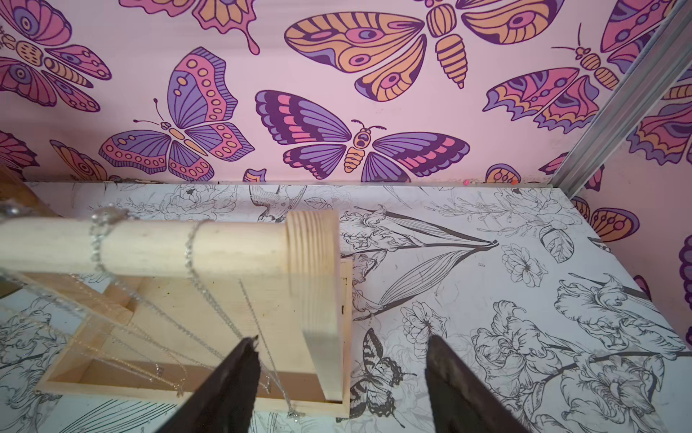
Question: If you want to line up with the pale wooden jewelry display stand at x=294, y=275, is it a left or a right move?
Answer: left

Question: Before grasping, in my camera's picture, do I need to go up or down to point straight at the pale wooden jewelry display stand?
Answer: up

